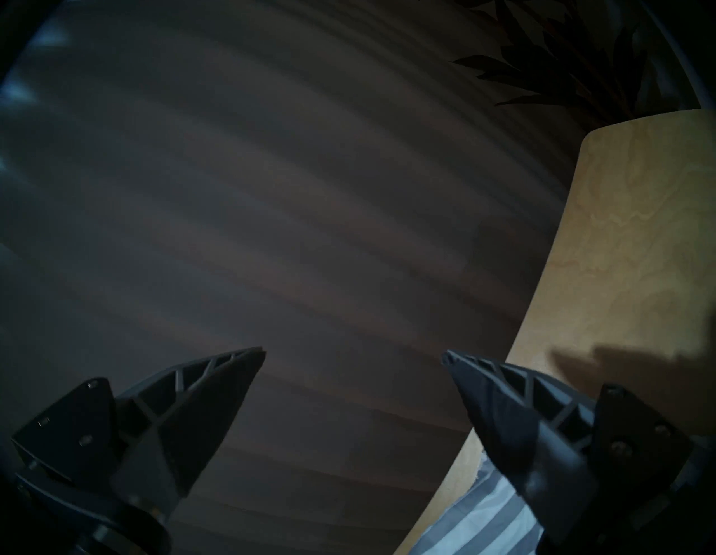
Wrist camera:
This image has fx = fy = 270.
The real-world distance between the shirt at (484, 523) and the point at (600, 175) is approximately 34.6 cm.
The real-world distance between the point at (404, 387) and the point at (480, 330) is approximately 31.5 cm.
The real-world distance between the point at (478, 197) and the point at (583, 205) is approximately 59.8 cm.
